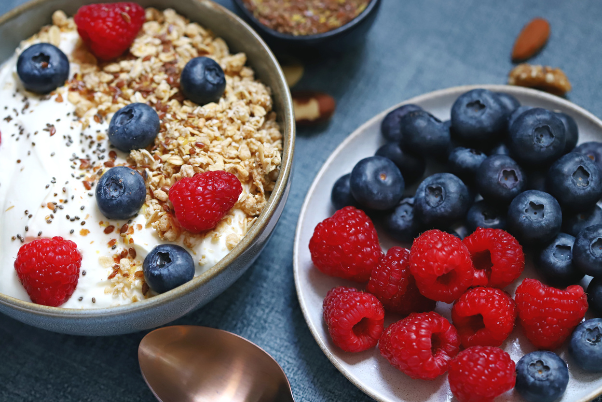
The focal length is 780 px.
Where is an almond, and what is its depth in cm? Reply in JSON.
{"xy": [531, 39], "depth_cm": 27.4}
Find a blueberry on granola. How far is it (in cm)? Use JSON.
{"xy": [120, 193], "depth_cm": 21.6}
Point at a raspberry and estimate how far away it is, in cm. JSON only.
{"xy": [420, 345], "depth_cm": 21.1}
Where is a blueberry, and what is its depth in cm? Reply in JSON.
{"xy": [537, 137], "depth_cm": 23.1}
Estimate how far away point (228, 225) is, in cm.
22.2
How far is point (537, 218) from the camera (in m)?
0.222
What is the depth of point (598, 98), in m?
0.266
